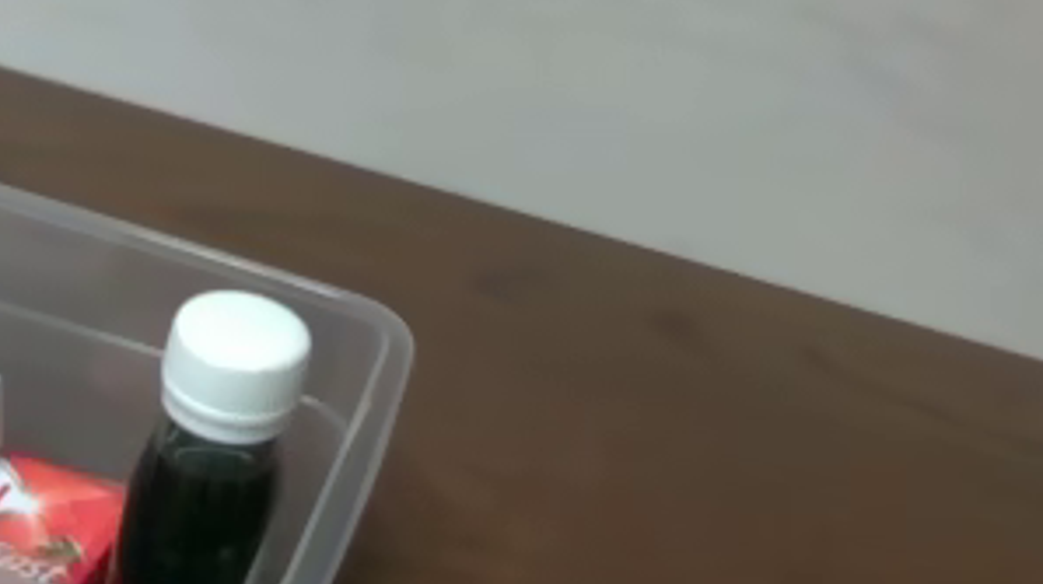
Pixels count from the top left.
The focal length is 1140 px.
Is the white cap small enough across to fit a 0.01 m opening? Return a boolean. -> false
distance the red carton at pixel x=19, y=519 and the white cap at pixel x=239, y=347
Answer in meters. -> Straight line: 0.089 m.
